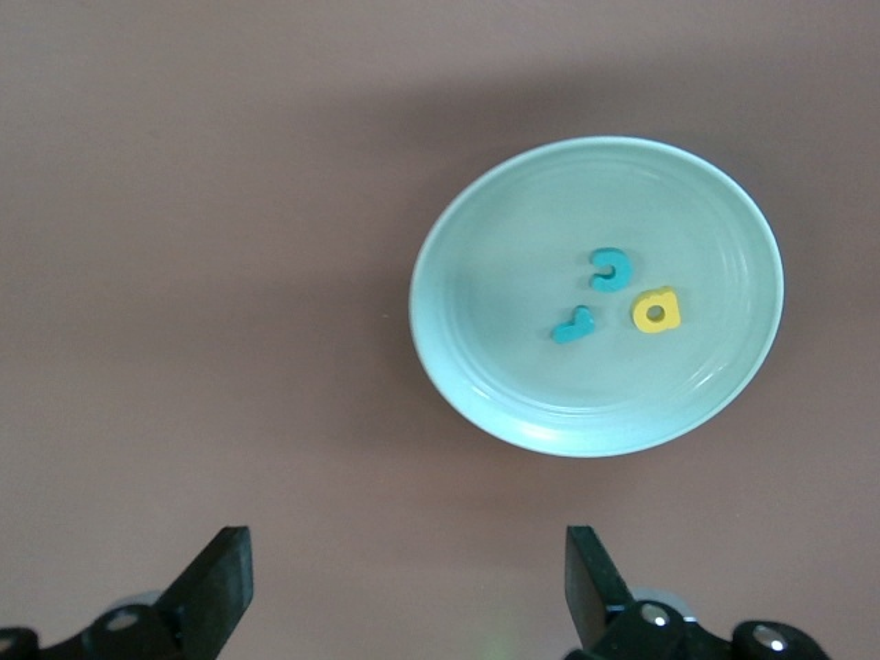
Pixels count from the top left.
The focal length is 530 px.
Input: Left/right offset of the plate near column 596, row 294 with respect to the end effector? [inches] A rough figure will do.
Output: right: 4
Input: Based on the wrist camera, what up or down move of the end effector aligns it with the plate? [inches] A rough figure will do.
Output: up: 3
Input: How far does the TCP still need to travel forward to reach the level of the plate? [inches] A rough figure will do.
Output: 6
